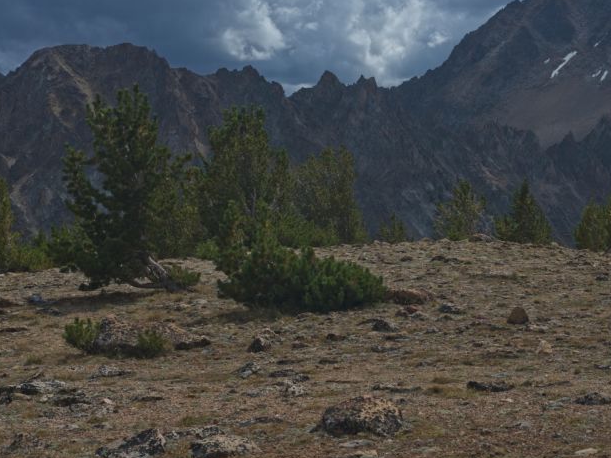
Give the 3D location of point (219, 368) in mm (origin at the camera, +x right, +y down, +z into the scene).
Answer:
(-2217, 3614, 20122)

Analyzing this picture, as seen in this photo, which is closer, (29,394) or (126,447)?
(126,447)

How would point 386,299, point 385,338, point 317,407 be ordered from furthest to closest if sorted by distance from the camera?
point 386,299 > point 385,338 > point 317,407

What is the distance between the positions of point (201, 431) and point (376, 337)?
10.7m

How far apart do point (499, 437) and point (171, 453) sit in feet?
16.7

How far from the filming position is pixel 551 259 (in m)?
38.1

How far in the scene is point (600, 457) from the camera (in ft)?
34.3

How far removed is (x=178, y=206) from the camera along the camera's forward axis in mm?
39141

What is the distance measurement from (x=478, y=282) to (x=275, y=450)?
21.2 metres

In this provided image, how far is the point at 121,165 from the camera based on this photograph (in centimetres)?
3335

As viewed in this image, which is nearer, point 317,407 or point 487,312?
point 317,407

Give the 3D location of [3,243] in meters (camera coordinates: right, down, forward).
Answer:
(-20.89, 1.03, 55.04)

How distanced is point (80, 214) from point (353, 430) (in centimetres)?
2256

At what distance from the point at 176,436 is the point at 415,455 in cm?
414

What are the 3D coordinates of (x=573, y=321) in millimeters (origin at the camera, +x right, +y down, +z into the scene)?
(8452, 2917, 23926)

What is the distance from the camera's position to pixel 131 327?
23.0 metres

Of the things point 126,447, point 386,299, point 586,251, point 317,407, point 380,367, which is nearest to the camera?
point 126,447

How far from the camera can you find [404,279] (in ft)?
109

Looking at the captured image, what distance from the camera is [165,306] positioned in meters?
30.1

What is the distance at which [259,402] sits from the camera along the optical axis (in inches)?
619

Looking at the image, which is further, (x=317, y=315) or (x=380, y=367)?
(x=317, y=315)

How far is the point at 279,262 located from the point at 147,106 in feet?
34.2

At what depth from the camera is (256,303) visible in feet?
93.8
